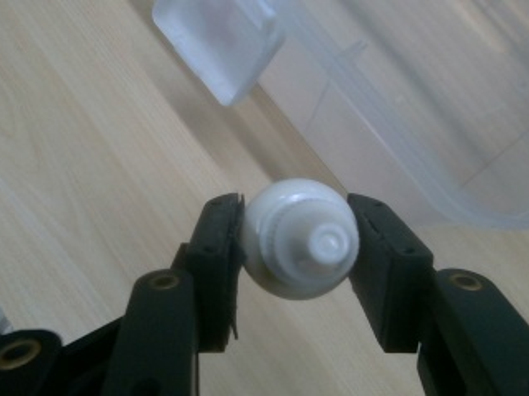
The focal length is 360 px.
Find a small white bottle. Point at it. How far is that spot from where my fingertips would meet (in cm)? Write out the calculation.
Where the fingertips would meet: pixel (287, 218), depth ≈ 11.2 cm
Small white bottle: pixel (300, 248), depth ≈ 7.7 cm
Forward = object depth − fingertip depth = 7.7 − 11.2 = -3.5 cm
Right of the fingertips ≈ 0.0 cm
Down from the fingertips ≈ 0.4 cm
Total distance = √(forward² + right² + down²) = √((-3.5)² + 0.0² + 0.4²) = 3.5 cm
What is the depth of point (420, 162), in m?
0.140
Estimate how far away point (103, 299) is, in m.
0.220
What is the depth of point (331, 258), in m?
0.075
